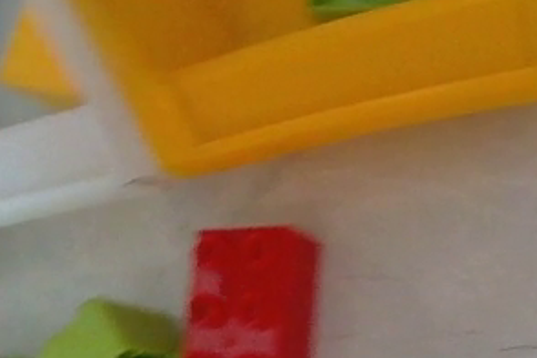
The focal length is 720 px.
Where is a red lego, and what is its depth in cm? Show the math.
Position in the image: (252, 315)
Opposite edges: (186, 307), (314, 318)
Size in pixels = √((314 − 186)² + (318 − 307)²) = 128 px
Physical size ≈ 3.6 cm
Depth = focal length × physical size / size in pixels = 720 × 3.6 / 128 = 20.2 cm
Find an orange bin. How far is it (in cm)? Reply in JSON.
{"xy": [391, 73], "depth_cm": 16.9}
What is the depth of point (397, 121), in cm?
17.6
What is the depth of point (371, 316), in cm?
20.1
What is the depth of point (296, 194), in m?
0.22
